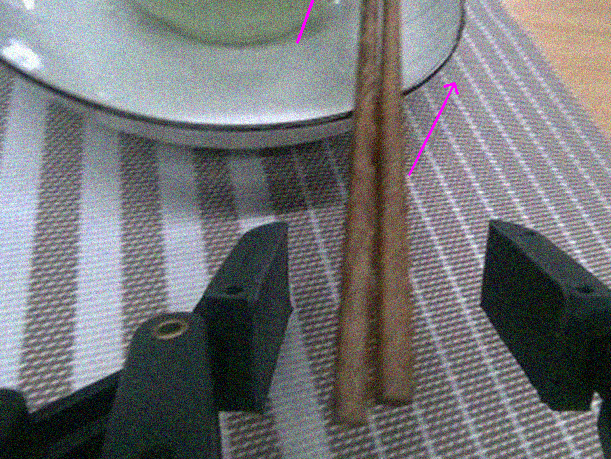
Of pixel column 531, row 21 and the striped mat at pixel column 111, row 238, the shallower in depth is the striped mat at pixel column 111, row 238.
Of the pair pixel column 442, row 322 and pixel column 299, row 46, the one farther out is pixel column 299, row 46.
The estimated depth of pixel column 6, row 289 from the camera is twelve centimetres.
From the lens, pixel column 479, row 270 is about thirteen centimetres away.
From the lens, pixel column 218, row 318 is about seven centimetres away.
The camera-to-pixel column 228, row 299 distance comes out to seven centimetres.
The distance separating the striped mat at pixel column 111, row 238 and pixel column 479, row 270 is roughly eleven centimetres.
